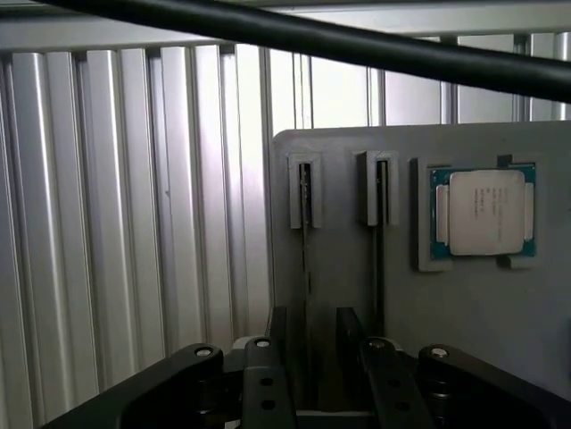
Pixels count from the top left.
Is the square silver chip at 483,213 more distant from the camera than 9 cm?
yes
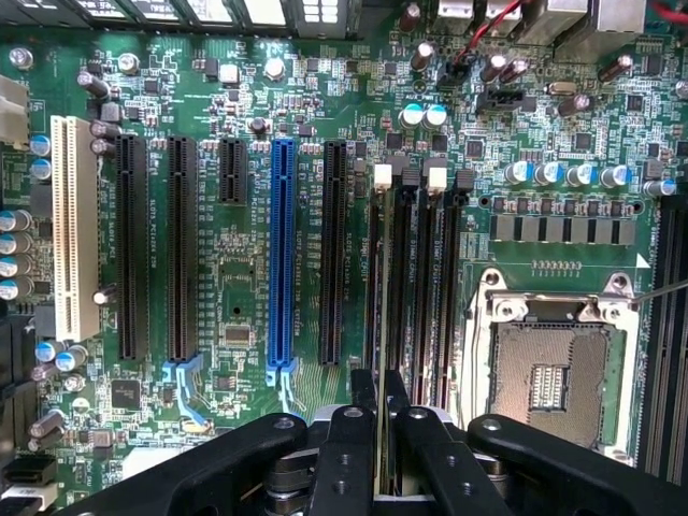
Is the thin green ram stick at 376,291 more distant from the camera than 9 cm?
yes
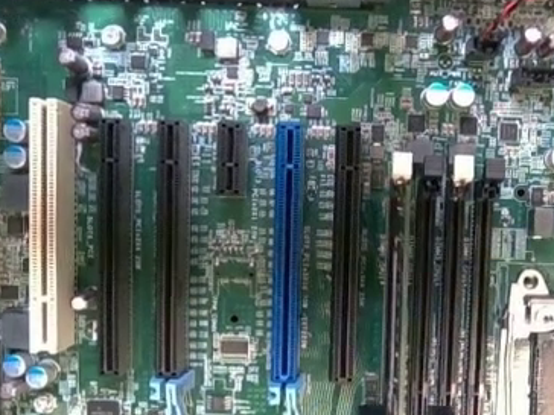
Is the spot at 404,280 more distant from the camera than 46 cm?
no
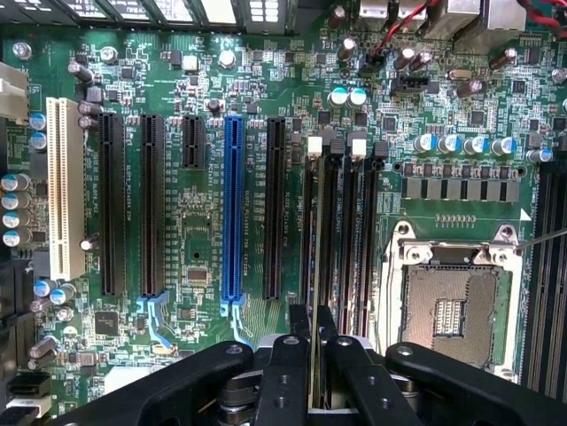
Is the bare processor socket at 453,311 more distant from the camera than 11 cm?
yes
